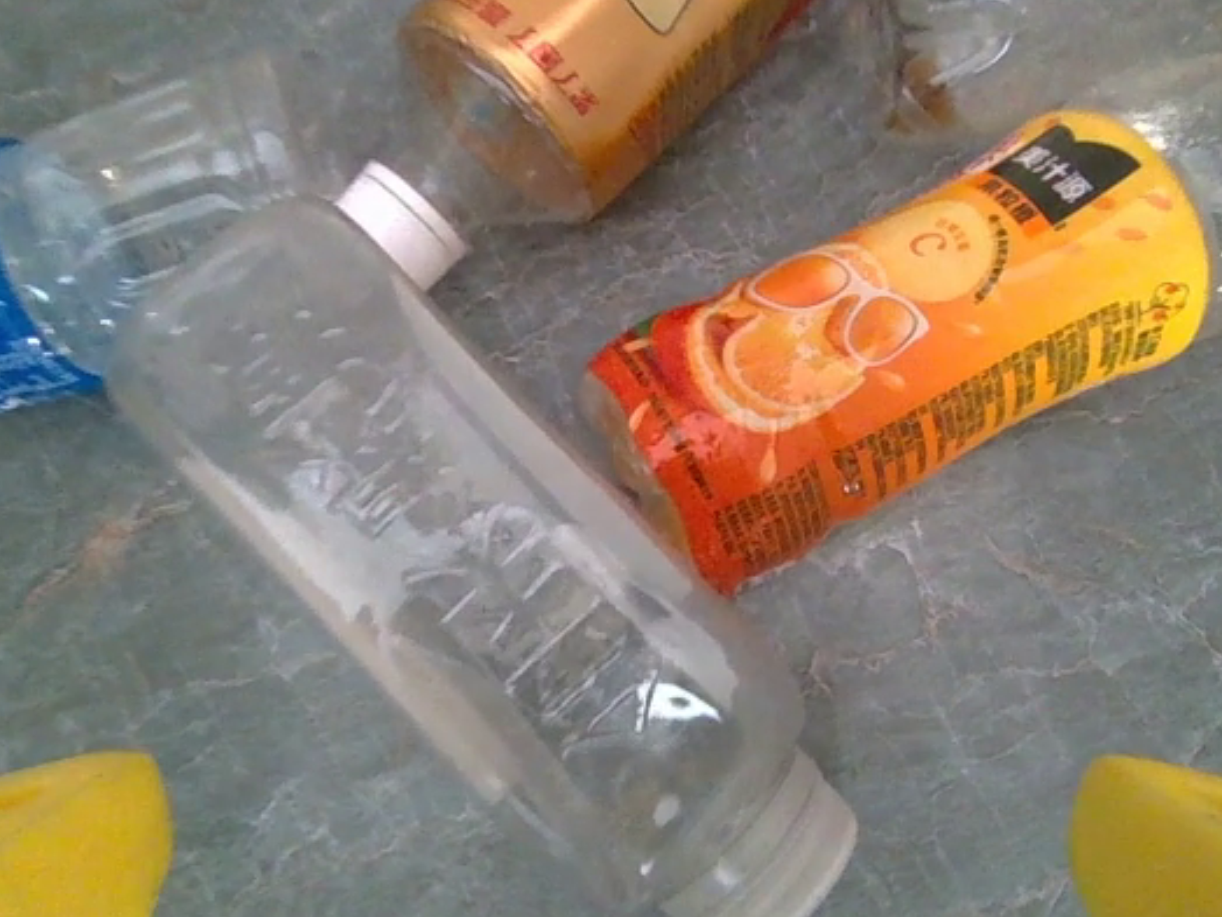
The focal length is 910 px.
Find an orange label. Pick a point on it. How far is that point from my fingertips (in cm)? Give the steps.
Where the fingertips would meet: pixel (619, 799), depth ≈ 9.3 cm
Orange label: pixel (789, 400), depth ≈ 18.1 cm
Forward = object depth - fingertip depth = 18.1 - 9.3 = 8.8 cm
Right of the fingertips ≈ 3.4 cm
Down from the fingertips ≈ -4.6 cm
Straight-line distance = √(forward² + right² + down²) = √(8.8² + 3.4² + (-4.6)²) = 10.5 cm
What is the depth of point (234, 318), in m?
0.166
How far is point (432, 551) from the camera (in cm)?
15.5
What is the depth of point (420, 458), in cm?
16.0
